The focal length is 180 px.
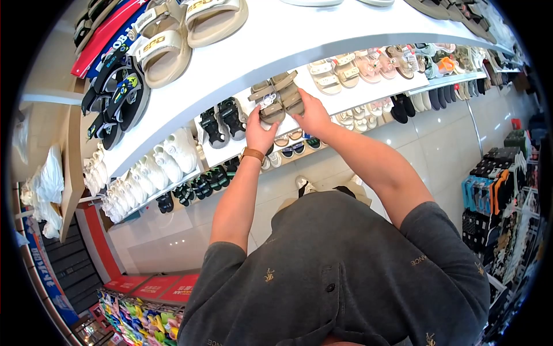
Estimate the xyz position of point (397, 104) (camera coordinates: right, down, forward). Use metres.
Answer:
(0.790, -0.494, 0.961)

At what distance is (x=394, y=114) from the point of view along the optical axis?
1.015 m

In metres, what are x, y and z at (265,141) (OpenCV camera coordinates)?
(-0.049, -0.096, 0.482)

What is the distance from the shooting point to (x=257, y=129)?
47.9cm

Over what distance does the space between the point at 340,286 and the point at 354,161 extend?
251 millimetres

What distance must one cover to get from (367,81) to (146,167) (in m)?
0.917

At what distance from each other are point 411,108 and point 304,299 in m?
1.345

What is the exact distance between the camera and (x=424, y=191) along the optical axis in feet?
0.716

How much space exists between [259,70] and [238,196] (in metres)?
0.288

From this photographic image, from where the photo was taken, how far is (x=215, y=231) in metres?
0.352

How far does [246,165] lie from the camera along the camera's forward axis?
17.46 inches

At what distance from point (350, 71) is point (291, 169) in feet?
3.628

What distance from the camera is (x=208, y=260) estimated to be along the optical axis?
27.7cm

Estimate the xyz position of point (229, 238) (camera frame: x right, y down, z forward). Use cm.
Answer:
(-11.1, 12.9, 33.8)

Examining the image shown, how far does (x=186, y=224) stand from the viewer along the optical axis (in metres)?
1.676

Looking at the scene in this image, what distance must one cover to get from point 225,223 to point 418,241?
358 millimetres

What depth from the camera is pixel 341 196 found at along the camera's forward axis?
1.351ft

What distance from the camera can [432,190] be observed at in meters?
1.372
